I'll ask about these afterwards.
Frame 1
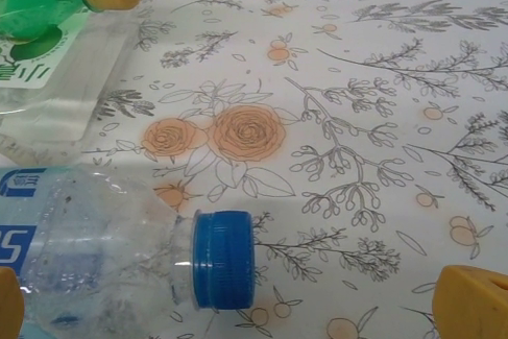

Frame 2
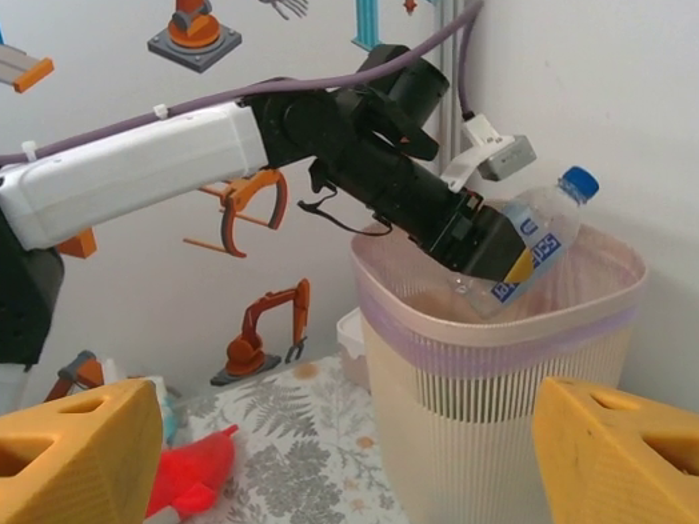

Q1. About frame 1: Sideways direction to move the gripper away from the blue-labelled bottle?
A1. right

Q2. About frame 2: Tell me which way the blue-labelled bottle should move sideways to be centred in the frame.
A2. left

